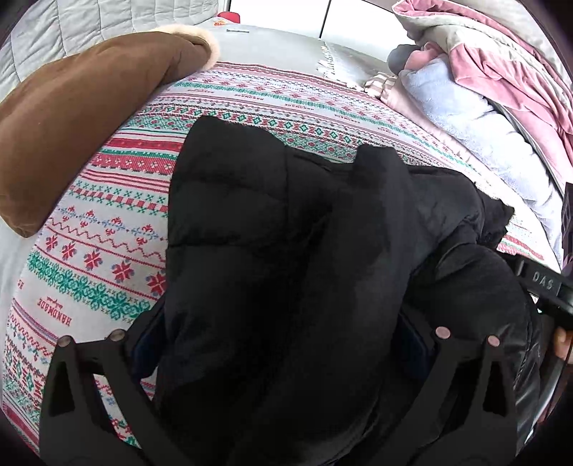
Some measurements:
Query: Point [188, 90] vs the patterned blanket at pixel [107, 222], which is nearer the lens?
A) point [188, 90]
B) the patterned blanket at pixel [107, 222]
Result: B
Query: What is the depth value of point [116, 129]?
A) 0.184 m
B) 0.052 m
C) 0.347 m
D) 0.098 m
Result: A
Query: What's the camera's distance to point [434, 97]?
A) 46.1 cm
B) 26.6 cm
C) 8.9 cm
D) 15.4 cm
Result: B
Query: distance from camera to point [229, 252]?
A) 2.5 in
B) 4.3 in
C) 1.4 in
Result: B
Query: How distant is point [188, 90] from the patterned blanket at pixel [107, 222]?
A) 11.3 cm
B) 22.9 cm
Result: B
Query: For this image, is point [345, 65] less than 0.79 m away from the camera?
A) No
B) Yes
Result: B
